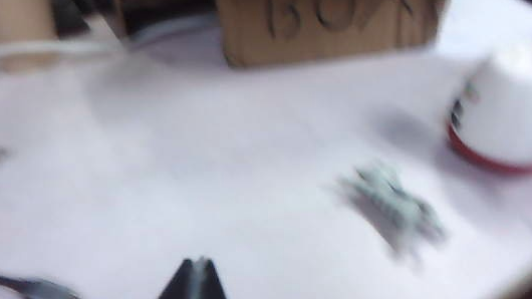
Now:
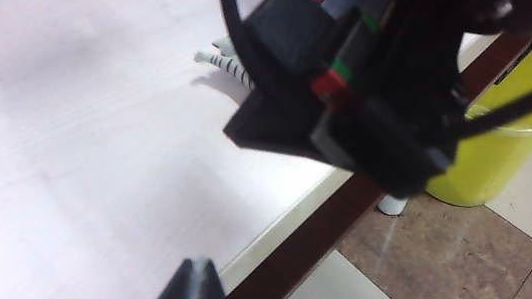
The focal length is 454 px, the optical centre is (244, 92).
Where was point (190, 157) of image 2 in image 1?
[334, 272]
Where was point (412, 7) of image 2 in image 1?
moved
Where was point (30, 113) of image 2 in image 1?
[197, 207]
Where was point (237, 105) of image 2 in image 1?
[378, 234]
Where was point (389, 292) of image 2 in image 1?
out of view
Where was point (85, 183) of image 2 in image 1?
[243, 279]
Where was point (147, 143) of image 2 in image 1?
[295, 252]
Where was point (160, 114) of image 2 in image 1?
[306, 227]
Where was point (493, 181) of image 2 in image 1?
out of view
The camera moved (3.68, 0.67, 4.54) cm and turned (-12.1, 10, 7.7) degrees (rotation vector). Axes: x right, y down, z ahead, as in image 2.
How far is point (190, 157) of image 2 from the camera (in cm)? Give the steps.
Match in image 1: (334, 272)
Lens distortion: small
Corrected for the turn = (334, 272) rotated by (12.1, -10, -7.7) degrees = (266, 158)
Shift in x = 266 − 190 = 76 px
Pixels from centre = 266 − 244 = 22 px
Depth = (focal length × move right − pixels from centre × move ahead) / shift = (454 × 3.68 − 22 × 4.54) / 76 = (1670.72 − 99.88) / 76 = 1570.84 / 76 = 20.7 cm
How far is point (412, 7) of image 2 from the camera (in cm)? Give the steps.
Match in image 1: it moved, so can't triangulate
Estimated depth ≈ 11.5 cm
